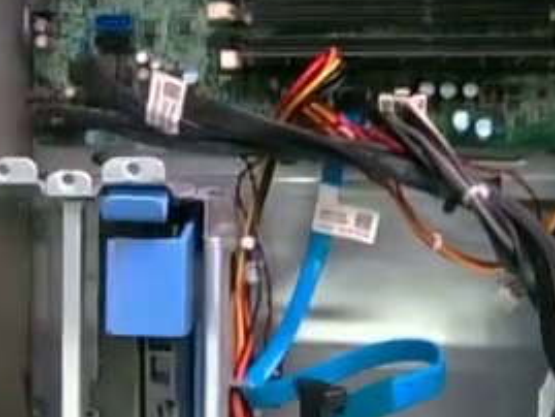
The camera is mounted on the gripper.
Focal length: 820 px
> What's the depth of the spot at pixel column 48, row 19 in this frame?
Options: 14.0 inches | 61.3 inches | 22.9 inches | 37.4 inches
14.0 inches
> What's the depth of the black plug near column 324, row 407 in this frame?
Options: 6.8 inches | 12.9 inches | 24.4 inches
6.8 inches
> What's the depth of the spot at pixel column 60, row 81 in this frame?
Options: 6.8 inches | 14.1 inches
14.1 inches
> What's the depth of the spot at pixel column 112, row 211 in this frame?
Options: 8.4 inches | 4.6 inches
8.4 inches
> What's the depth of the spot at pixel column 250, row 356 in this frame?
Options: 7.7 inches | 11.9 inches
11.9 inches
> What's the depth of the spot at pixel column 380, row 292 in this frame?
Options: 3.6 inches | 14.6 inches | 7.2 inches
14.6 inches
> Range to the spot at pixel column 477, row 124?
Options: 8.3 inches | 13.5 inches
13.5 inches
